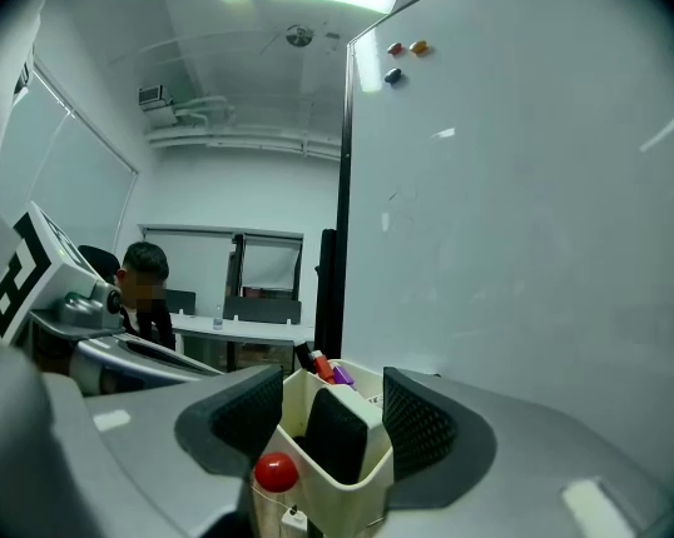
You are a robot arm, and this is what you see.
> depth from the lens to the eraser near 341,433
3.6 inches
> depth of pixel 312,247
86.2 inches
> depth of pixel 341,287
9.2 inches
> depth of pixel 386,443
3.4 inches
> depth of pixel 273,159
85.2 inches
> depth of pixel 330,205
89.4 inches
